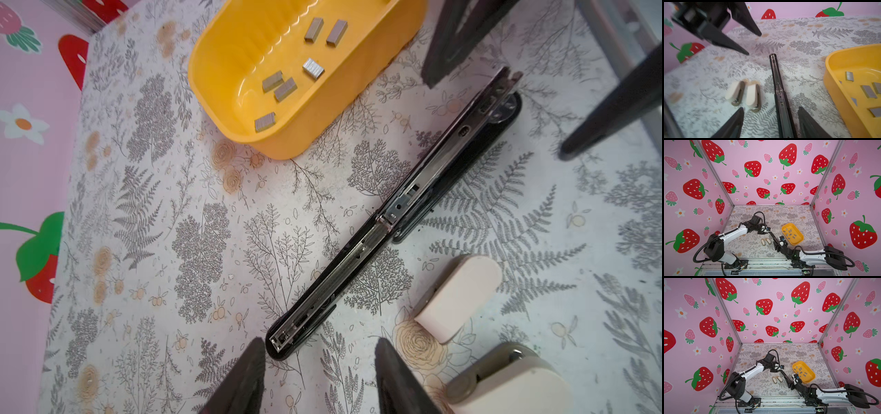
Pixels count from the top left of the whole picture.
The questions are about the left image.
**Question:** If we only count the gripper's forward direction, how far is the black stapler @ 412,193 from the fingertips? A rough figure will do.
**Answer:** 0.11 m

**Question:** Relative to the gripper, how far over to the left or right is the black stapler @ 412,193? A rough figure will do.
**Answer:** right: 0.07 m

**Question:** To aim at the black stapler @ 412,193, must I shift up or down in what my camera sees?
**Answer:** up

